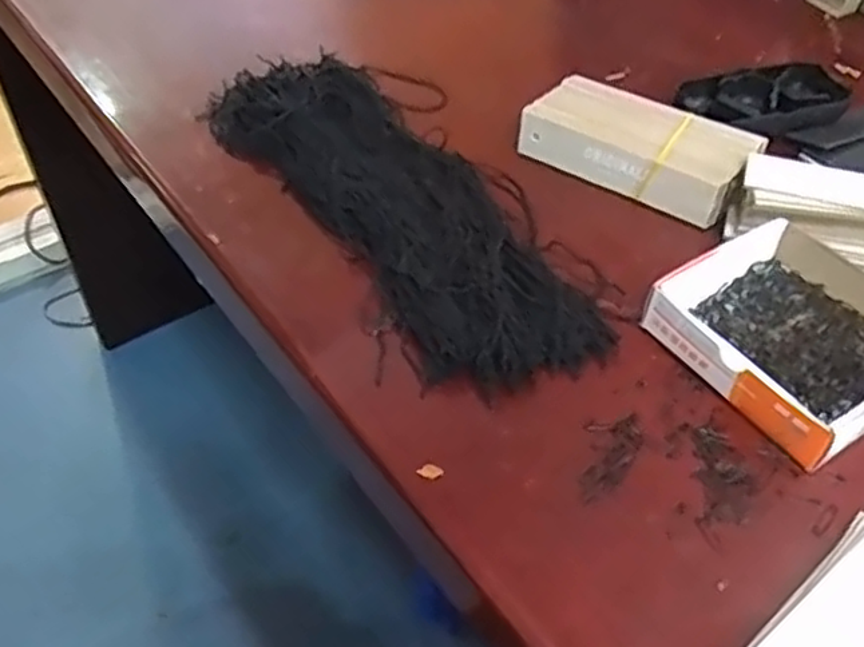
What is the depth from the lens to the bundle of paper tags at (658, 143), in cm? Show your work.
Edges: (521, 112), (733, 183)
Real size across the view ≈ 13.7 cm
Size in pixels = √((733 − 521)² + (183 − 112)²) = 224 px
Focal length ≈ 850 px
Distance from the camera = focal length × real size ÷ size in pixels = 850 × 13.7 ÷ 224 = 52.0 cm
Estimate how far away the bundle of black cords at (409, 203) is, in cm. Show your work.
Edges: (281, 60), (529, 384)
Real size across the view ≈ 23.7 cm
Size in pixels = √((529 − 281)² + (384 − 60)²) = 408 px
Distance from the camera = focal length × real size ÷ size in pixels = 850 × 23.7 ÷ 408 = 49.4 cm
